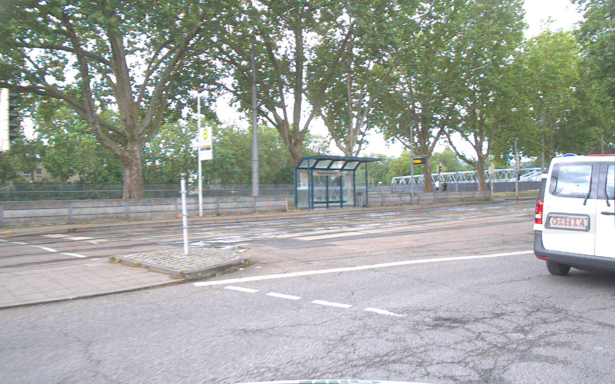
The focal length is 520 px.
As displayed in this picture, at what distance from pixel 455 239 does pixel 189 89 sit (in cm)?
1977

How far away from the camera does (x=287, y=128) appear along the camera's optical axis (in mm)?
32182

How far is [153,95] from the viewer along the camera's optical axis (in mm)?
26636

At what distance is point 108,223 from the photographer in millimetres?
16662

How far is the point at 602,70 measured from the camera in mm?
31615

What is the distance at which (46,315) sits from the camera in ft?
18.1

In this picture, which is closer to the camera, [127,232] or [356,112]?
[127,232]

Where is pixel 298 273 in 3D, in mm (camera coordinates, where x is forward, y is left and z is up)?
(8037, 217, -1253)

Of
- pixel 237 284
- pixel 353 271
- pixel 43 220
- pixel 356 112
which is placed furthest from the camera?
pixel 356 112

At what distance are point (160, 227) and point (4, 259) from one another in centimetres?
738

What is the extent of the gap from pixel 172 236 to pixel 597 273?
9.47m

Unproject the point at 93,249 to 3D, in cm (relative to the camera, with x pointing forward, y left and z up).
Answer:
(1060, 448, -118)

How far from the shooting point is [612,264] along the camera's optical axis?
690 cm

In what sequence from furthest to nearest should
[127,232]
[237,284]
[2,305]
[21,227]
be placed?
[21,227] → [127,232] → [237,284] → [2,305]

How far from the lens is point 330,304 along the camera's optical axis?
20.3ft

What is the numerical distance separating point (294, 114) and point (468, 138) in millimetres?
26737

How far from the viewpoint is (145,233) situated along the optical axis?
13864 millimetres

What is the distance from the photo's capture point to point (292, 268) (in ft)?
27.6

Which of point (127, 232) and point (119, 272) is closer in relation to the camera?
point (119, 272)

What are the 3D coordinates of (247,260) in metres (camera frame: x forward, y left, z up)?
(8.74, 1.11, -1.16)

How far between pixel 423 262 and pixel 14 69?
2253 centimetres

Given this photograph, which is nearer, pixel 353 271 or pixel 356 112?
pixel 353 271

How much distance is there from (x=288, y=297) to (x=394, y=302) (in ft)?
4.24
